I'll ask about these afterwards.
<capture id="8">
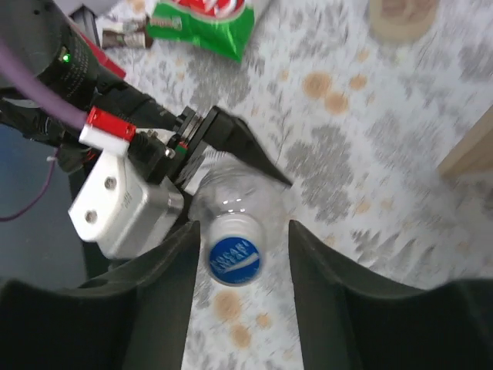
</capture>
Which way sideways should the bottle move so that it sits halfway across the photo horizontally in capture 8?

left

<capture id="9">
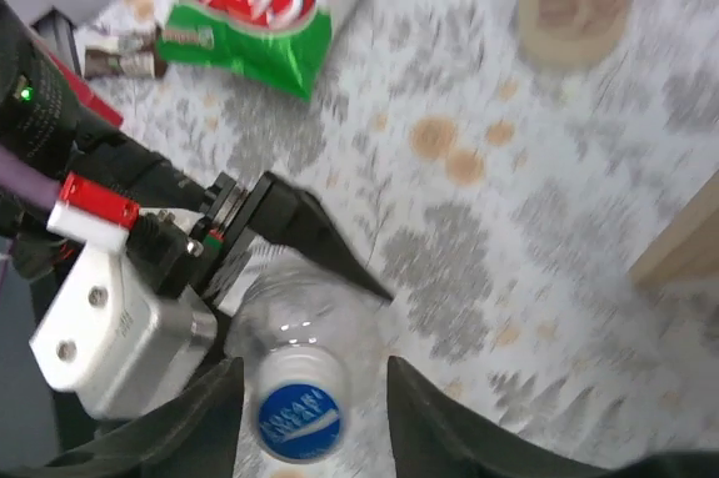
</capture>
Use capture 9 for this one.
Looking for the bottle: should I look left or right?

right

